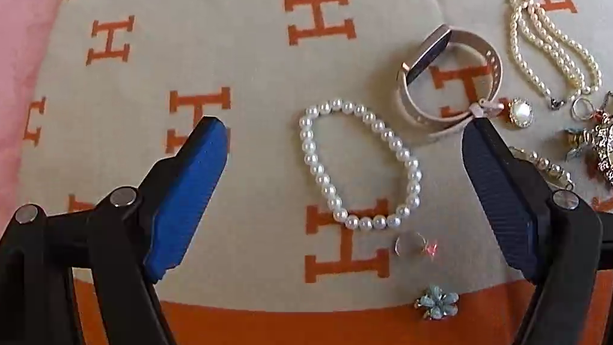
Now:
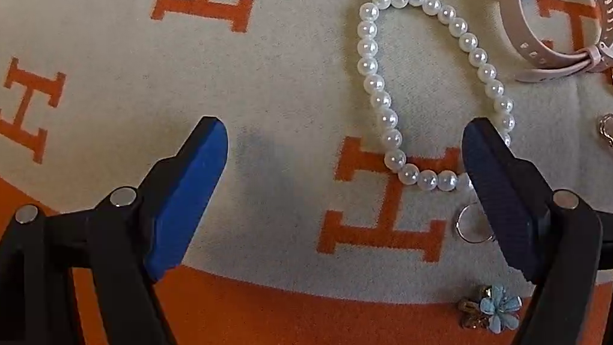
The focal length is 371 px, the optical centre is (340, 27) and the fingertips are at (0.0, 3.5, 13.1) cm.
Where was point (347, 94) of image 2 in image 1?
[301, 179]
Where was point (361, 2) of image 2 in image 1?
[299, 117]
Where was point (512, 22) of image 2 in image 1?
[407, 104]
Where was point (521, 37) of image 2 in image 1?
[415, 113]
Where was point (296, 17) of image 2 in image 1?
[259, 136]
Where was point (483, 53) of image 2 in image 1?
[390, 131]
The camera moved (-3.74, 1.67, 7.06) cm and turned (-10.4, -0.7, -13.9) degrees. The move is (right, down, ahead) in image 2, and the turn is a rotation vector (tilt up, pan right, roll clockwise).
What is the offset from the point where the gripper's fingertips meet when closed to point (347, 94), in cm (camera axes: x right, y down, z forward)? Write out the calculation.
Match in image 1: (301, 179)
Lens distortion: too large to triangulate
Estimated depth: about 13.9 cm
Right of the camera = (x - centre x) * depth / focal length = (347 - 340) * 13.9 / 371 = 0.3 cm
Down from the camera = (y - centre y) * depth / focal length = (94 - 27) * 13.9 / 371 = 2.5 cm
From the fingertips = (right, down, depth) - fingertips = (0.3, 2.5, 13.9) - (0.0, 3.5, 13.1) = (0.3, -1.0, 0.8) cm
Would the fingertips close on that exact spot? maybe
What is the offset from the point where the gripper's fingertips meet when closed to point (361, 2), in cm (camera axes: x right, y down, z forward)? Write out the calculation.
Match in image 1: (299, 117)
Lens distortion: small
With the camera's turn undone = (299, 117) rotated by (10.4, 0.7, 13.9) degrees = (293, 37)
Shift in x = 293 - 361 = -68 px
Pixels from centre = 293 - 340 = -47 px
Depth = (focal length * move right - pixels from centre * move ahead) / shift = (371 * (-3.74) - (-47) * 7.06) / (-68) = (-1387.54 - (-331.82)) / (-68) = -1055.72 / (-68) = 15.5 cm
Right of the camera = (x - centre x) * depth / focal length = (361 - 340) * 15.5 / 371 = 0.9 cm
Down from the camera = (y - centre y) * depth / focal length = (2 - 27) * 15.5 / 371 = -1.0 cm
From the fingertips = (right, down, depth) - fingertips = (0.9, -1.0, 15.5) - (0.0, 3.5, 13.1) = (0.9, -4.5, 2.4) cm
Would the fingertips close on that exact spot? no
